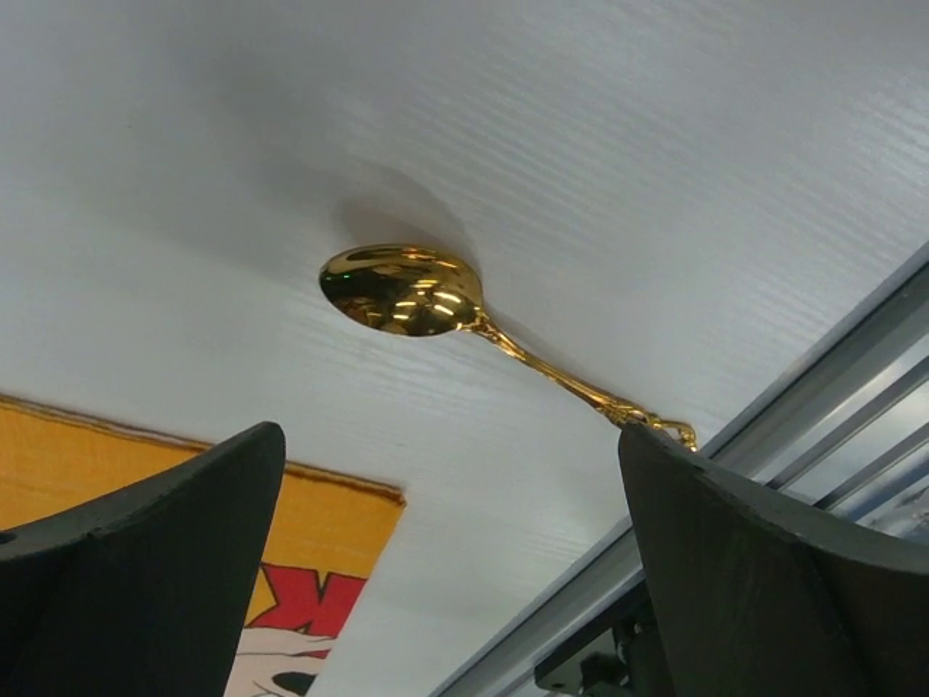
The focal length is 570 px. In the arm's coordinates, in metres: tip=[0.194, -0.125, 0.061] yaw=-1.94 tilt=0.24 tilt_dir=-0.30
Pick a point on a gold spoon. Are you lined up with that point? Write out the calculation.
Gold spoon: pixel (398, 289)
Going straight down, the gripper lands at: (454, 325)
Error right in the image: about -0.015 m
Error up in the image: about 0.025 m
Image right, in the arm's axes = (cos(yaw), sin(yaw)) = (cos(-1.94), sin(-1.94)) = (-0.361, -0.933)
Image up, in the arm's axes = (-sin(yaw), cos(yaw)) = (0.933, -0.361)
Move = error right * image right + error up * image up = -0.015 * (-0.361, -0.933) + 0.025 * (0.933, -0.361) = (0.029, 0.005) m
Target = tip + move = (0.194, -0.125) + (0.029, 0.005) = (0.223, -0.120) m
Length of the move = sqrt(0.029^2 + 0.005^2) = 0.029 m
Lined up (within 0.02 m)? 0.029 >= 0.02, so no
